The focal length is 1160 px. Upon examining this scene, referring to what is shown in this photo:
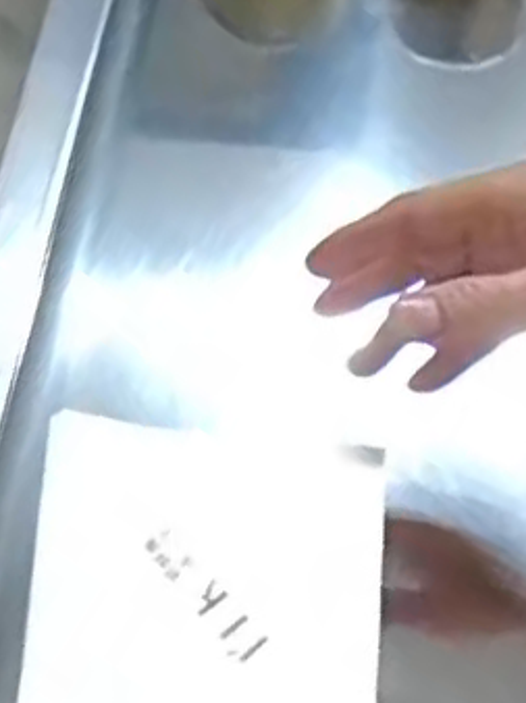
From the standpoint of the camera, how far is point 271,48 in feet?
2.65

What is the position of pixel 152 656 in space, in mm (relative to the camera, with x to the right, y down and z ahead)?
(-36, 99, 375)

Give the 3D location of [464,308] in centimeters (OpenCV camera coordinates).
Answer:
(6.8, -1.4, 38.9)

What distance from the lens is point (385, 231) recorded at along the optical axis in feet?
1.38

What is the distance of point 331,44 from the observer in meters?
0.80

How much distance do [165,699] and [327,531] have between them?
3.10 inches

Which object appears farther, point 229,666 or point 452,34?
point 452,34

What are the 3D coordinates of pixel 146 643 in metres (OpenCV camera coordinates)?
(-0.038, 0.096, 0.376)

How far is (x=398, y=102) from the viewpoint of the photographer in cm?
82.1

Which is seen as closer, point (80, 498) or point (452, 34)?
point (80, 498)

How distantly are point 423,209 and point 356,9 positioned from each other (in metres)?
0.41

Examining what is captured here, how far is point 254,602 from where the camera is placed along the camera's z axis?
0.39m

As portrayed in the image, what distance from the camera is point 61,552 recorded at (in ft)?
1.27

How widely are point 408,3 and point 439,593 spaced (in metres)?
0.39

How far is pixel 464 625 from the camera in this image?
24.90 inches

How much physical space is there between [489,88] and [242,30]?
0.17m

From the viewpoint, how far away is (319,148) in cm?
84.4

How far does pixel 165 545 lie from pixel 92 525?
0.03 meters

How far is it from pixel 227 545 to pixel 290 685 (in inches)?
2.08

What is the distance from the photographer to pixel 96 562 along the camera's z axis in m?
0.39

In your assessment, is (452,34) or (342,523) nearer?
(342,523)
